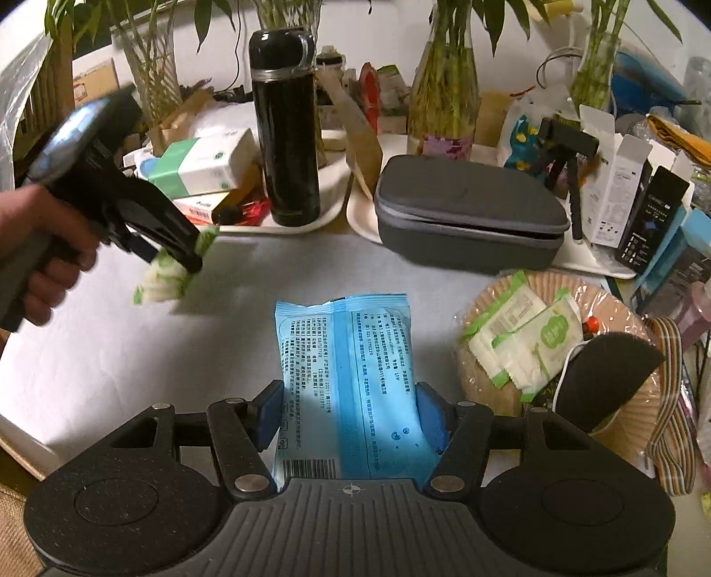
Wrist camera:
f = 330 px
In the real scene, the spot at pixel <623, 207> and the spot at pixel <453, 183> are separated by 245 millimetres, point to point.
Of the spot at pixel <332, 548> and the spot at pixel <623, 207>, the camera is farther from the spot at pixel <623, 207>.
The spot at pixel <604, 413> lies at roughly 213 millimetres from the camera.
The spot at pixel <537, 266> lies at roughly 307 millimetres from the camera.
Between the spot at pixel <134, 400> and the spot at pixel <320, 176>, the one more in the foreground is the spot at pixel <134, 400>.
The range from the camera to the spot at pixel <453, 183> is 331 millimetres.
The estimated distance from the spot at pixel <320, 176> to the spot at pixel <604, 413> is 468 millimetres.
